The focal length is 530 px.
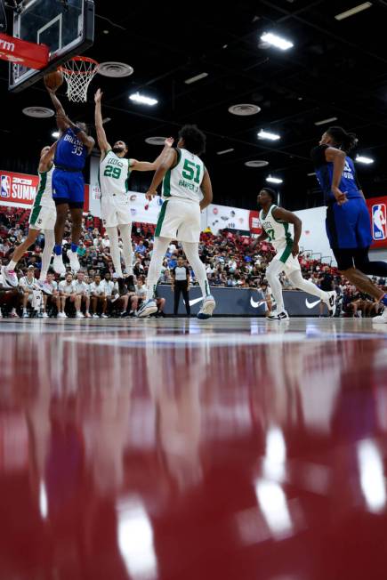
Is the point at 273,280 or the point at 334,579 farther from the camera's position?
the point at 273,280

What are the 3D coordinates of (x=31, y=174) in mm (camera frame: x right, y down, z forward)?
(-6059, -4311, 19922)

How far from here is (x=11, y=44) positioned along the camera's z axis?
661cm

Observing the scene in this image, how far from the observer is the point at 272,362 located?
139 cm

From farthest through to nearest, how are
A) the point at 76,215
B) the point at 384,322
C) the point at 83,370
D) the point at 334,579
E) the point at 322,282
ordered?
the point at 322,282 → the point at 76,215 → the point at 384,322 → the point at 83,370 → the point at 334,579

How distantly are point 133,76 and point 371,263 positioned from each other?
37.2ft

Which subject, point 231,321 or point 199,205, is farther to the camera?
point 231,321

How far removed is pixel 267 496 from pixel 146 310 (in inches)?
181

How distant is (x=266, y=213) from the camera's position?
6.45 metres

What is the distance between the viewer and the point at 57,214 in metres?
5.79

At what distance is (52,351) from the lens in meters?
1.68

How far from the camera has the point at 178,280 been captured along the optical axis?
460 inches

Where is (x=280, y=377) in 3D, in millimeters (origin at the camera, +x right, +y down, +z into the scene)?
(174, 175, 1065)

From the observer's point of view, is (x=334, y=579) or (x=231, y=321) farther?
(x=231, y=321)

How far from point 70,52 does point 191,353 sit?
5.66 meters

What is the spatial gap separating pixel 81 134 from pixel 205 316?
2398 millimetres

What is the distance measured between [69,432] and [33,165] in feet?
69.4

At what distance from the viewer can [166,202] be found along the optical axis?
4805 mm

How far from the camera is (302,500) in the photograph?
0.34 metres

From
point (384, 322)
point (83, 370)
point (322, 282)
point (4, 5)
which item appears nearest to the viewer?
point (83, 370)

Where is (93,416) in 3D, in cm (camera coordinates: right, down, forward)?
(-12, 16, 65)

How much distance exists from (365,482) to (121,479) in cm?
17

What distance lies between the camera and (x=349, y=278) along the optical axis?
4.31 m
